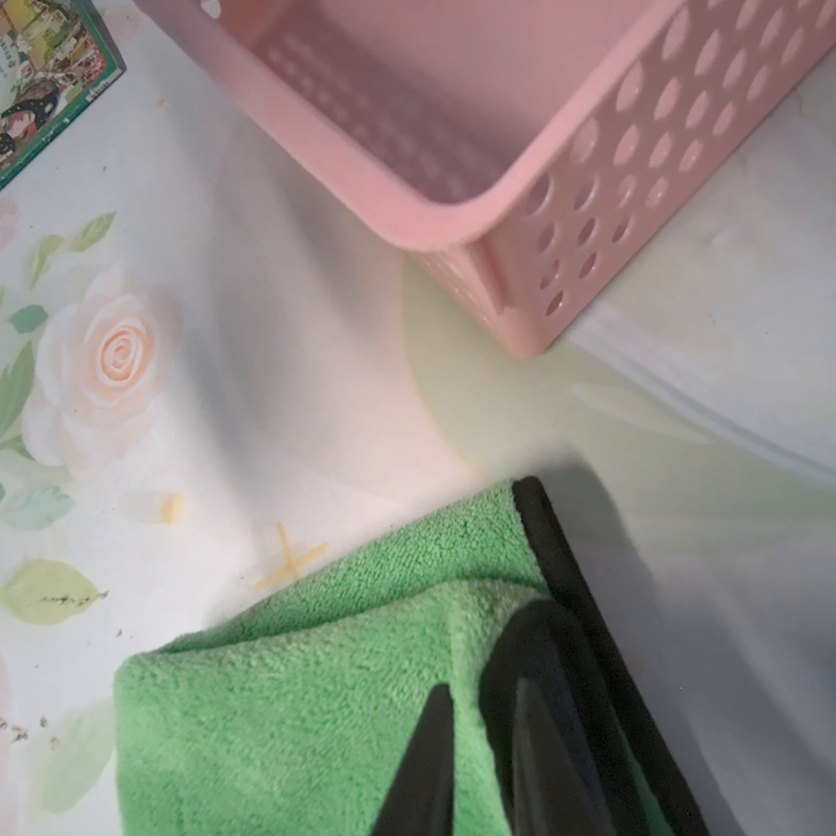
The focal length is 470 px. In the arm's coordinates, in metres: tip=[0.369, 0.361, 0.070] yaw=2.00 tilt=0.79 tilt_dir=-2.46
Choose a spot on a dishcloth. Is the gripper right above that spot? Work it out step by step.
Dishcloth: pixel (303, 694)
Spot straight below the gripper: (482, 689)
Gap right in the image ≈ -0.058 m
Gap up in the image ≈ -0.007 m
Image right, in the arm's axes = (cos(yaw), sin(yaw)) = (cos(2.00), sin(2.00)) = (-0.416, 0.909)
Image up, in the arm's axes = (-sin(yaw), cos(yaw)) = (-0.909, -0.416)
Move = gap right * image right + gap up * image up = -0.058 * (-0.416, 0.909) + (-0.007) * (-0.909, -0.416) = (0.030, -0.050) m
New position = tip + move = (0.369, 0.361) + (0.030, -0.050) = (0.399, 0.311) m
Distance to move = sqrt(0.030^2 + (-0.050)^2) = 0.058 m
Lined up (within 0.02 m)? 0.058 >= 0.02, so no
